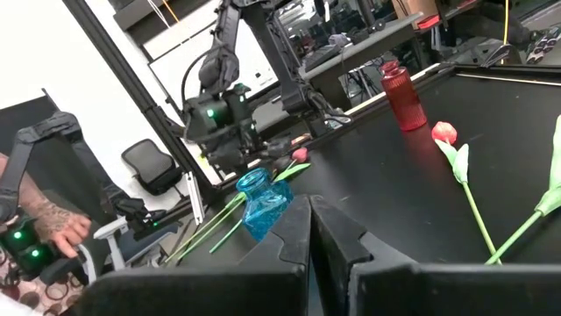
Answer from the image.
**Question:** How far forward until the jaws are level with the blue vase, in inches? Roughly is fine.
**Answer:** ~10 inches

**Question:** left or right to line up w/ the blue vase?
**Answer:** left

